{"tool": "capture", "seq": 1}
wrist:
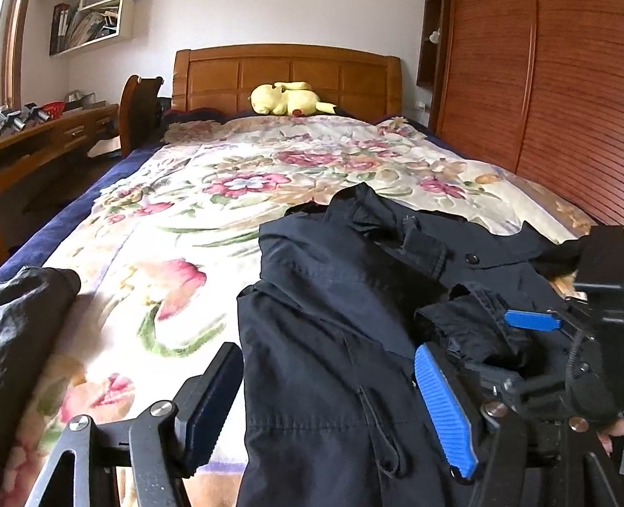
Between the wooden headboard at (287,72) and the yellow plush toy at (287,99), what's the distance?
The distance from the wooden headboard at (287,72) to the yellow plush toy at (287,99) is 0.27 m.
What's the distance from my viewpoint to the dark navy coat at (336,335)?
The camera depth at the dark navy coat at (336,335) is 0.29 m.
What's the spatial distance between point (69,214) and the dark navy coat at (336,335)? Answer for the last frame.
The segment joining point (69,214) and the dark navy coat at (336,335) has a length of 0.68 m.
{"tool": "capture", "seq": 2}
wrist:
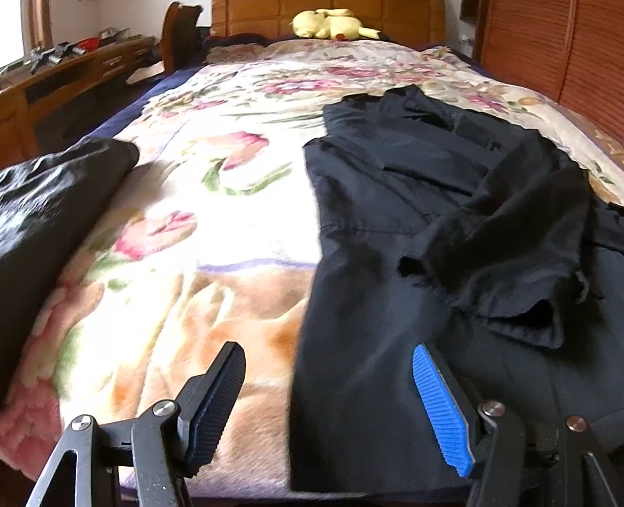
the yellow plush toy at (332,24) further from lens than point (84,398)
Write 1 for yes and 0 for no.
1
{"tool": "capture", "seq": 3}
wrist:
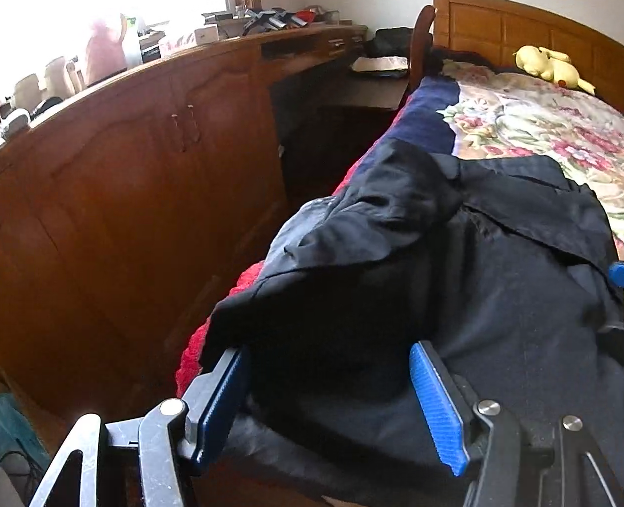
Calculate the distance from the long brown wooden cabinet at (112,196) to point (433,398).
The direct distance between the long brown wooden cabinet at (112,196) and point (433,398) works out to 0.60 m.
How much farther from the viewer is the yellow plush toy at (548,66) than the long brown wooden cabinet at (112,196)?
With the long brown wooden cabinet at (112,196) set to zero depth, the yellow plush toy at (548,66) sits at 0.53 m.
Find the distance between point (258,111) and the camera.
The depth of point (258,111) is 0.85 m.
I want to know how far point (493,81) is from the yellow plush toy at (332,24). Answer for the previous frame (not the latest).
As the crow flies, point (493,81) to the yellow plush toy at (332,24) is 0.94 m.
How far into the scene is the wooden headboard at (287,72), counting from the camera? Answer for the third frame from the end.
The distance between the lens and the wooden headboard at (287,72) is 1.62 m.
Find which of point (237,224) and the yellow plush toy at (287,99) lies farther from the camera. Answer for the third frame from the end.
Comparing point (237,224) with the yellow plush toy at (287,99), the object at greater depth is the yellow plush toy at (287,99).
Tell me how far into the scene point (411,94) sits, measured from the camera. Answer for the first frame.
Point (411,94) appears at a camera distance of 1.86 m.
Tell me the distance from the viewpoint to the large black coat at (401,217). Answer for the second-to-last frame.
Relative to the camera, the large black coat at (401,217) sits at a depth of 0.24 m.
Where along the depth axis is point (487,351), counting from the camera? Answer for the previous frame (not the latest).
Point (487,351) is at a depth of 0.13 m.
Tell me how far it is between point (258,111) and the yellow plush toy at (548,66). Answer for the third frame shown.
From point (258,111) to the yellow plush toy at (548,66) it is 1.47 m.
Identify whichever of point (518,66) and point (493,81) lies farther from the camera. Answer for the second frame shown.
As for point (518,66) and point (493,81), the farther away is point (518,66).
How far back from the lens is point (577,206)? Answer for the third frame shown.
Looking through the camera, point (577,206) is about 0.18 m away.
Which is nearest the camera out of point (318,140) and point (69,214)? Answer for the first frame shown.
Depth-wise, of point (318,140) and point (69,214), the nearer is point (69,214).
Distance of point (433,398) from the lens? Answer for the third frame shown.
Looking through the camera, point (433,398) is about 0.08 m away.
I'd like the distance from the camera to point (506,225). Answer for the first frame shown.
The depth of point (506,225) is 0.62 m.
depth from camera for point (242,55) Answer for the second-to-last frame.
The range from the camera to point (242,55) is 1.22 m.
